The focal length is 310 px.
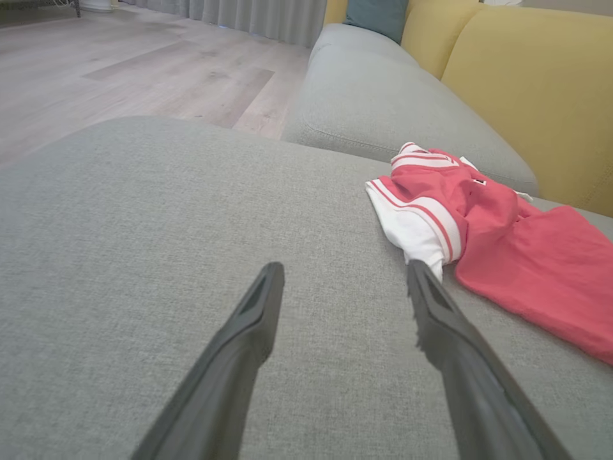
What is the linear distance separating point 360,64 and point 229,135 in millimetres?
802

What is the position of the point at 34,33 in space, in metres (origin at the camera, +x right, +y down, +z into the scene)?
(-1.562, -1.129, 1.913)

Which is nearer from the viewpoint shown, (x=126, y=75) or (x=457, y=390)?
(x=457, y=390)

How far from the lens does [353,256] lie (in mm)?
245

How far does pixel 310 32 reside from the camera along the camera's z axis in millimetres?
3278

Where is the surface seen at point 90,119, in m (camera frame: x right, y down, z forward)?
(-0.760, -0.392, 1.188)

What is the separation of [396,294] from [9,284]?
0.794ft

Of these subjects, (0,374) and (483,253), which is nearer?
(0,374)

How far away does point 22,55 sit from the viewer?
5.185 ft

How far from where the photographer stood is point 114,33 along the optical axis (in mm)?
2226

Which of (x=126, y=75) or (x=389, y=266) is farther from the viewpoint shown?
(x=126, y=75)

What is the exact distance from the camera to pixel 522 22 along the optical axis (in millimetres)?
894

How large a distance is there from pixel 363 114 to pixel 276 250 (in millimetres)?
491

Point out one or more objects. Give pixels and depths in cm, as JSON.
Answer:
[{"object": "yellow sofa backrest", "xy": [605, 96], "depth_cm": 54.6}]

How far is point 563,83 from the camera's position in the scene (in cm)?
66.2

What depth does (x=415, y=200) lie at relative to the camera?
10.15 inches

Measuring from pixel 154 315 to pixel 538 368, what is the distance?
248 mm

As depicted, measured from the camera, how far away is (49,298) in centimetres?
19.0
